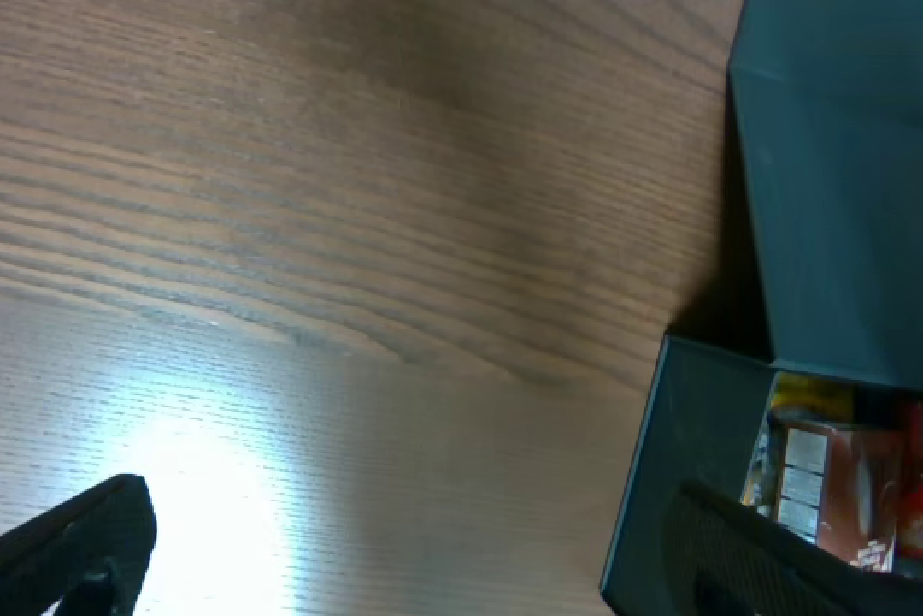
Compared with the jaws, the lid at column 836, row 67 is off to the right.
The along-axis distance from the fingertips to the lid at column 836, row 67 works out to 30 cm.
